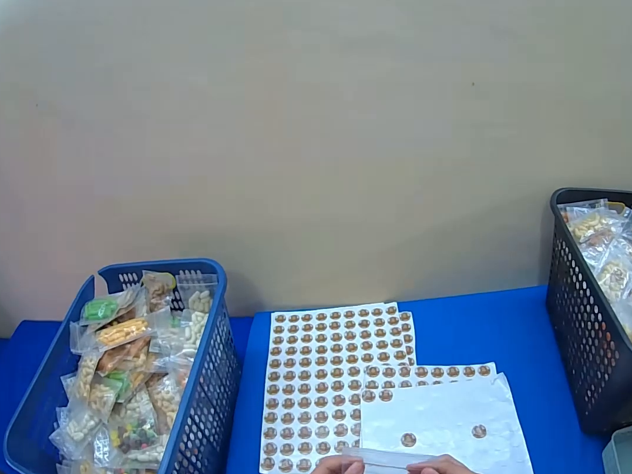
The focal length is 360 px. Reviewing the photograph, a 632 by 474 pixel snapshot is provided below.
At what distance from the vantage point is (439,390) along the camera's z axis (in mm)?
734

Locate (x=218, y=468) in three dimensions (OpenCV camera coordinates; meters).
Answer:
(-0.214, 0.456, 0.601)

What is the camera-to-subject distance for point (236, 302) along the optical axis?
1050mm

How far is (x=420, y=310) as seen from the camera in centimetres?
96.4

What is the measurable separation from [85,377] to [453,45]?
1.057m

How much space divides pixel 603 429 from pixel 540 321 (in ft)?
1.266

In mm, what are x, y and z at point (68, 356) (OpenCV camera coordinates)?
(-583, 252, 653)

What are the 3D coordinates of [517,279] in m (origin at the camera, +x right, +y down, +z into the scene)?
(0.576, 0.114, 0.913)

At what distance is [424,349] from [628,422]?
1.779ft

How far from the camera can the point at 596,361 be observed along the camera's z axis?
0.494 m

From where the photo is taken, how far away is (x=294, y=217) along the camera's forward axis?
886 mm

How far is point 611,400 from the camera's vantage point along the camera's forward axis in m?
0.456

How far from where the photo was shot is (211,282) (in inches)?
30.69

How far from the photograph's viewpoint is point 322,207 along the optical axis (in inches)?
33.37

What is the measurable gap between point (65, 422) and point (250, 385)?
1.546 ft

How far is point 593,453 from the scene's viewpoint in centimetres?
50.1

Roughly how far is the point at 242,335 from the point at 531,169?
88.5 cm
